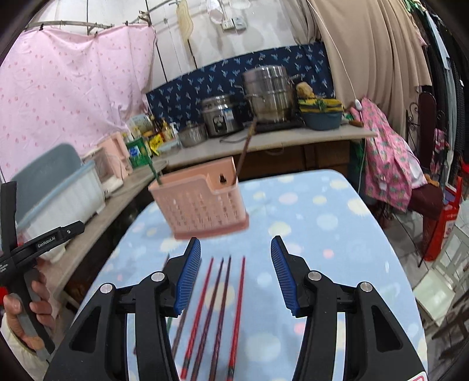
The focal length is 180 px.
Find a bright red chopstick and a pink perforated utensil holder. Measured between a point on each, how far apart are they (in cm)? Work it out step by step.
Bright red chopstick: pixel (236, 319), depth: about 22.3 cm
Pink perforated utensil holder: pixel (199, 204), depth: about 35.9 cm
Difference across the image: about 18.0 cm
Depth difference = 35.9 - 22.3 = 13.6 cm
Total distance = sqrt(difference across the image^2 + depth difference^2) = sqrt(18.0^2 + 13.6^2) = 22.6 cm
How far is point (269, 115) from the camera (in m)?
0.899
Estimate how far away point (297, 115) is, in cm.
92.6
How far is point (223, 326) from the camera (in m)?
0.217
